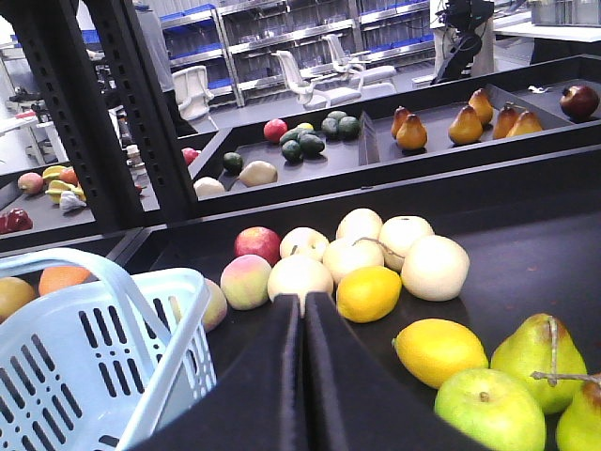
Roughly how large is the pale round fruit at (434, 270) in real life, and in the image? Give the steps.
Physical span ≈ 8.0 cm
Edges: (425, 299), (445, 237)
Apparent span = √((445 − 425)² + (299 − 237)²) = 65 px
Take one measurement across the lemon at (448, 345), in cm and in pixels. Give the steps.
Physical span ≈ 7.3 cm
Edges: (404, 365), (474, 334)
Apparent span = √((474 − 404)² + (365 − 334)²) = 77 px
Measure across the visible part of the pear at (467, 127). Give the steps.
Physical span ≈ 7.2 cm
Edges: (454, 119), (480, 136)
Apparent span = √((480 − 454)² + (136 − 119)²) = 31 px
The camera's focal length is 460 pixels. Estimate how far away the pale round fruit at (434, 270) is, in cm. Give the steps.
Distance = focal length × physical span ÷ apparent span = 460 × 8.0 ÷ 65 = 56.6 cm
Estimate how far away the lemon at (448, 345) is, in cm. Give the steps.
Distance = focal length × physical span ÷ apparent span = 460 × 7.3 ÷ 77 = 43.6 cm
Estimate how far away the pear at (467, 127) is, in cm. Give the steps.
Distance = focal length × physical span ÷ apparent span = 460 × 7.2 ÷ 31 = 106.8 cm
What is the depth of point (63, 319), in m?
0.484
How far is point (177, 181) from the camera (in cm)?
85.8
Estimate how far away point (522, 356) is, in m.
0.389
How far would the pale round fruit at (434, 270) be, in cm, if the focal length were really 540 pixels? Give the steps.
Distance = focal length × physical span ÷ apparent span = 540 × 8.0 ÷ 65 = 66.5 cm
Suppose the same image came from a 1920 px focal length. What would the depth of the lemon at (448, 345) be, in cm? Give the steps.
Distance = focal length × physical span ÷ apparent span = 1920 × 7.3 ÷ 77 = 182.0 cm
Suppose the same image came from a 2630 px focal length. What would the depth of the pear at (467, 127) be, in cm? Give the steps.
Distance = focal length × physical span ÷ apparent span = 2630 × 7.2 ÷ 31 = 610.8 cm
